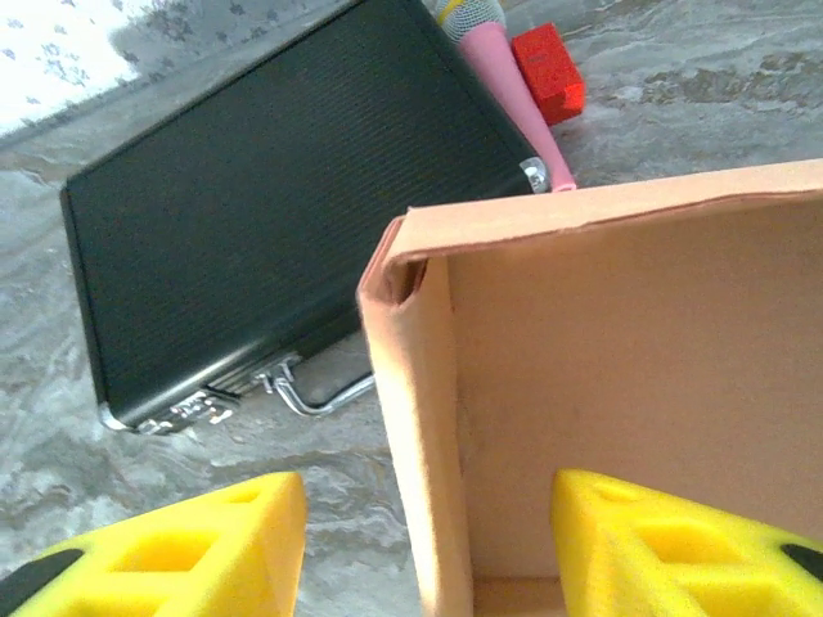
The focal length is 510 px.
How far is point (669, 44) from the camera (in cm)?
34.6
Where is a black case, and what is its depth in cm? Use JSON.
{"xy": [269, 219], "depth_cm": 30.6}
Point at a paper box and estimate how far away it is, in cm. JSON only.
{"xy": [619, 373], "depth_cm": 13.1}
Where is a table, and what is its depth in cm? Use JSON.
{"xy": [720, 102], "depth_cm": 32.2}
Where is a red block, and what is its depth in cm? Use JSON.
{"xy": [548, 71], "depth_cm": 32.9}
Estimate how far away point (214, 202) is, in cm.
32.2
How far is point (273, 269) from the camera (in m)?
0.294
